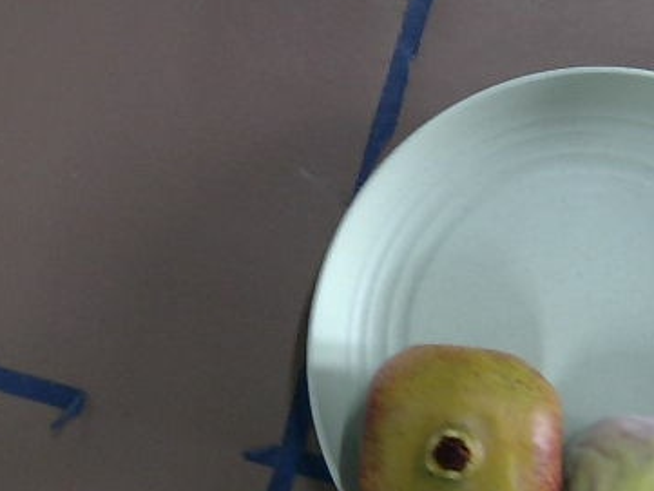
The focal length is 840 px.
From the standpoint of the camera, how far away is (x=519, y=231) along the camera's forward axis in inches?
13.61

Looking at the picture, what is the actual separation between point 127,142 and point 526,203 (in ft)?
0.567

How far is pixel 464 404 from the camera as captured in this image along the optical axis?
0.967ft

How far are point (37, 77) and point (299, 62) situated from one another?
11.4 centimetres

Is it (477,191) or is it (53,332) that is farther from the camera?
(53,332)

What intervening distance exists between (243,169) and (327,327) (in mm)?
80

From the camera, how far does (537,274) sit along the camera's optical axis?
0.345 m

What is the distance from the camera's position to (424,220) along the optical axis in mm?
344

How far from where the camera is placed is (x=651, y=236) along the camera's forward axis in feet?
1.122

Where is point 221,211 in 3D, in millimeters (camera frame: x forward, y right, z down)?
(365, -45, -15)

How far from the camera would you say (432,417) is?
0.297 meters

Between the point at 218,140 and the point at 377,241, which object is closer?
the point at 377,241

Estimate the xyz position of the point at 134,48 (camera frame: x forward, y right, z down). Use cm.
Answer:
(36.8, -8.3, -8.6)

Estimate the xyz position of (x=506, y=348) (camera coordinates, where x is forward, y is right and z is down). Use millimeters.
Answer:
(346, 75, 43)

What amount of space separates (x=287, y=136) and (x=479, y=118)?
85 mm

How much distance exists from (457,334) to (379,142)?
0.289 feet

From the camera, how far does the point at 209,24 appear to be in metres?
0.365

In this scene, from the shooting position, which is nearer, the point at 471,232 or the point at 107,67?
the point at 471,232

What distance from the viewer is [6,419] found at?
0.372 meters

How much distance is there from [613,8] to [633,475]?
194 millimetres

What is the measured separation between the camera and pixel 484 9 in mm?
355
